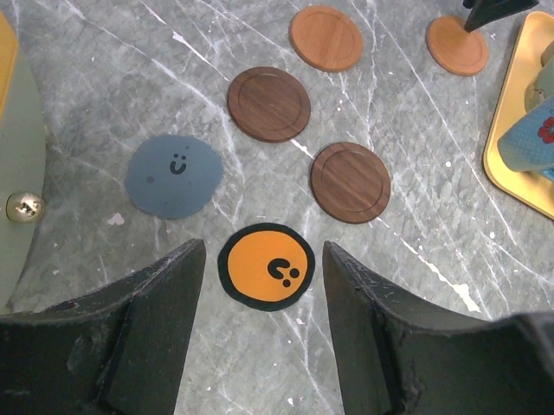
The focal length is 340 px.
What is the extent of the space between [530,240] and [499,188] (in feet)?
0.230

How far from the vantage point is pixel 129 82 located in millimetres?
338

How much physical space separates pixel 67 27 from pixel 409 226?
40.9 cm

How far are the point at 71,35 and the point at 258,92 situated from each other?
0.196 meters

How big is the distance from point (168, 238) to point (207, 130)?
0.116 m

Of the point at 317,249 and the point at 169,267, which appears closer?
the point at 169,267

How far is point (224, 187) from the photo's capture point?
0.331m

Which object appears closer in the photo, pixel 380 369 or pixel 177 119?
pixel 380 369

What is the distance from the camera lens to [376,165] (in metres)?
0.369

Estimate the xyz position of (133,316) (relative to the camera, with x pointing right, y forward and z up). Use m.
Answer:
(-0.032, 0.077, -0.024)

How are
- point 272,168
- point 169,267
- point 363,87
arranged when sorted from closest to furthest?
point 169,267 < point 272,168 < point 363,87

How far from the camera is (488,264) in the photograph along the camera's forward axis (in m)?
0.374

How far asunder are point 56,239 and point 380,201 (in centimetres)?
30.8

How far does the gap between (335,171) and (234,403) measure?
0.237 metres

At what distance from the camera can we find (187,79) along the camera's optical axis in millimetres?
352

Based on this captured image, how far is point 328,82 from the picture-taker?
1.279 feet

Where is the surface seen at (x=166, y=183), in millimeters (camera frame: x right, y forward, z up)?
(-103, 319, 25)

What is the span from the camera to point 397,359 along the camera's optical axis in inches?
2.59

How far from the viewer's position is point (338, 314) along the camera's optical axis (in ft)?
0.396

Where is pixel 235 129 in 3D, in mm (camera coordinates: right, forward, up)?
(-41, 349, 83)

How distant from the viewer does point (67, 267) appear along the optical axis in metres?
0.283

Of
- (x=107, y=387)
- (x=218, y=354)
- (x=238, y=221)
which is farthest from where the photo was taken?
(x=238, y=221)

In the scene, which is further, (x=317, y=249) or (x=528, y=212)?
(x=528, y=212)
